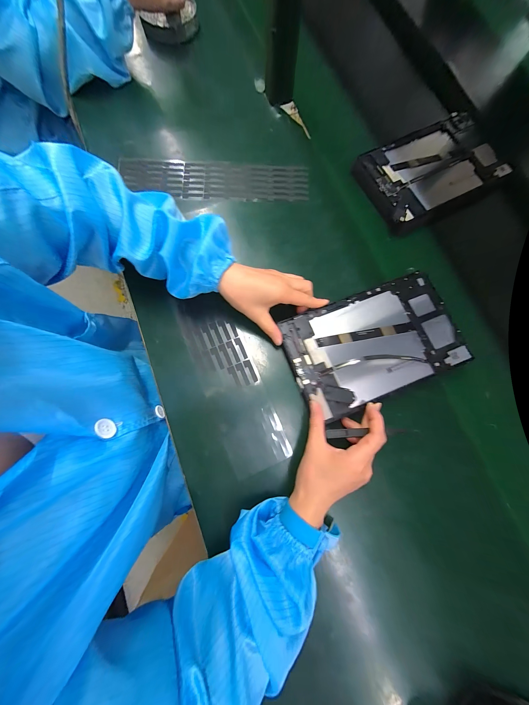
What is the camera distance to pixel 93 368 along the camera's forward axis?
22.8 cm

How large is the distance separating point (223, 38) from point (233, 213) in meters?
0.64

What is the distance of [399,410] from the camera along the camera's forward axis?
0.33m

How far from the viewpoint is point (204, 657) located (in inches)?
8.07

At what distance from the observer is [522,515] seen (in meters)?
0.31

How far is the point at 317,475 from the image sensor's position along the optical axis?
0.853 feet

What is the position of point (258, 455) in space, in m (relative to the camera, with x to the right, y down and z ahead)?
(-0.009, 0.142, 0.310)

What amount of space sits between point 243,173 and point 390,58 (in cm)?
51.5

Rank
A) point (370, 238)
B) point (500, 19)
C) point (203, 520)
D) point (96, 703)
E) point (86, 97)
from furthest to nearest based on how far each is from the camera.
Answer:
point (500, 19) > point (86, 97) > point (370, 238) > point (203, 520) > point (96, 703)

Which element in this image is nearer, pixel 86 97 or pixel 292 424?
pixel 292 424

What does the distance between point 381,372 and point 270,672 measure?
0.33 meters

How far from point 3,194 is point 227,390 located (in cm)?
28.4

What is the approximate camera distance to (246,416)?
0.32 metres

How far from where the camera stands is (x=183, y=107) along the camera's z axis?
448 mm

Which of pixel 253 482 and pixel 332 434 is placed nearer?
pixel 332 434

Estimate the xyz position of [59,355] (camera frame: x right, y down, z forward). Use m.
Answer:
(-0.185, 0.003, 0.202)

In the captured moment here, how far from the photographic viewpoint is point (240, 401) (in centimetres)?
32.5

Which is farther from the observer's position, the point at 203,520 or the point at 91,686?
the point at 203,520

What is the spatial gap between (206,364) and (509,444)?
45.8 centimetres

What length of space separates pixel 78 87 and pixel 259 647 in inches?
33.54

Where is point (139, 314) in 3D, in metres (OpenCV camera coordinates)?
(-0.193, -0.058, 0.347)

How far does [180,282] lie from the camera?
294mm

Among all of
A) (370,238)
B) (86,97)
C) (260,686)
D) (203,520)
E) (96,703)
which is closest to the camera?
(96,703)
